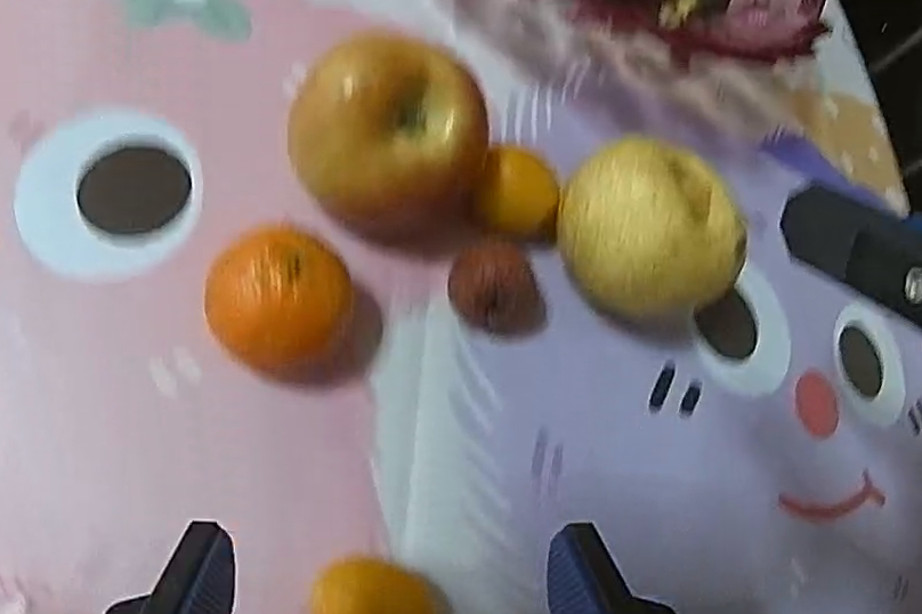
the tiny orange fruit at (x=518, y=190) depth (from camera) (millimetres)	237
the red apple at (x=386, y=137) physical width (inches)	2.6
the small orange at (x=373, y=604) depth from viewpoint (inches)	7.4
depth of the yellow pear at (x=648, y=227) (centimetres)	21.0
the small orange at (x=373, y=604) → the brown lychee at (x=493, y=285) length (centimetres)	10.7
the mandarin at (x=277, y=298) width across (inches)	1.7
